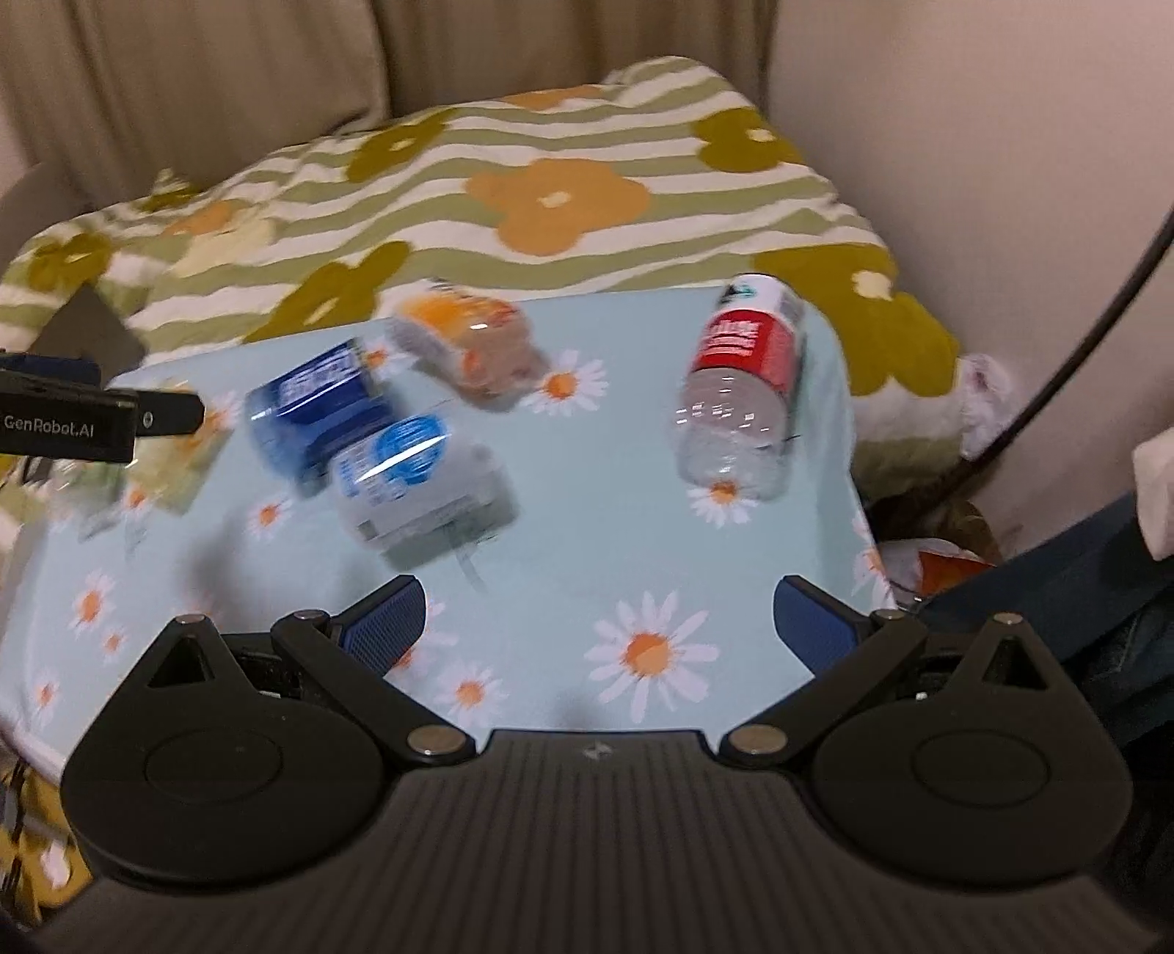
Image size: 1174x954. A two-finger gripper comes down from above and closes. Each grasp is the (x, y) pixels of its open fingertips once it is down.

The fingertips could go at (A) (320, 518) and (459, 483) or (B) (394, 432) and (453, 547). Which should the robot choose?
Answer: B

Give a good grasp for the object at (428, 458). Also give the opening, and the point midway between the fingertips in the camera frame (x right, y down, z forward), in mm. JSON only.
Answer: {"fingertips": [[345, 533], [489, 456]], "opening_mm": 90, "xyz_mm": [-95, 21, 280]}

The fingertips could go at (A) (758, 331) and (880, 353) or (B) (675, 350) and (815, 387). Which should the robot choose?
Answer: B

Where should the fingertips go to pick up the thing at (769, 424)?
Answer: [[679, 358], [810, 386]]

